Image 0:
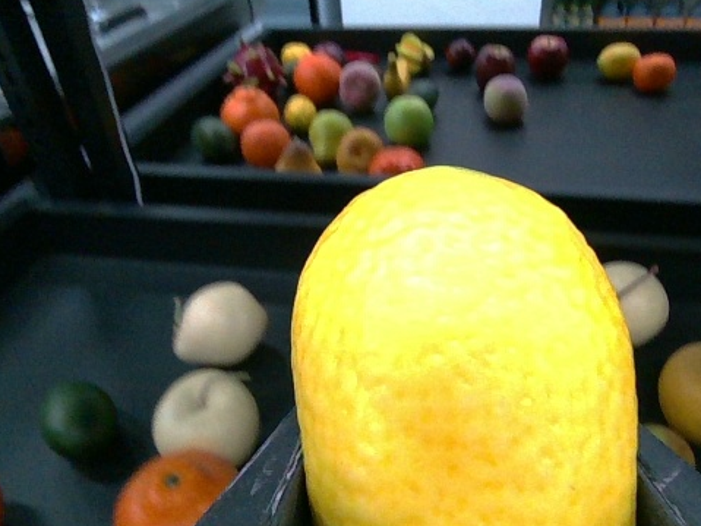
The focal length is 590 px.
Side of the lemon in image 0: right.
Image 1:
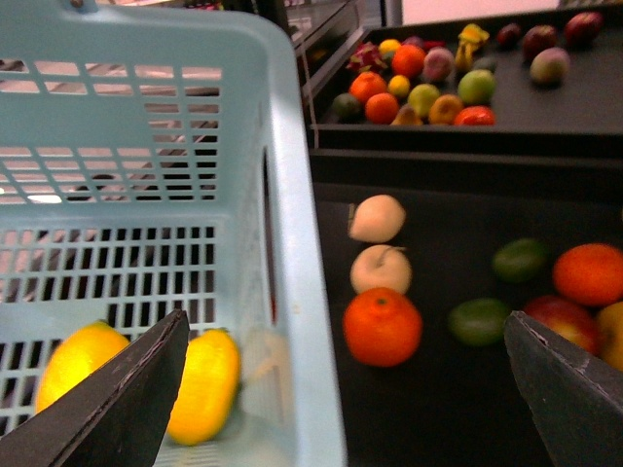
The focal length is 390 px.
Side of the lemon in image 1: left.
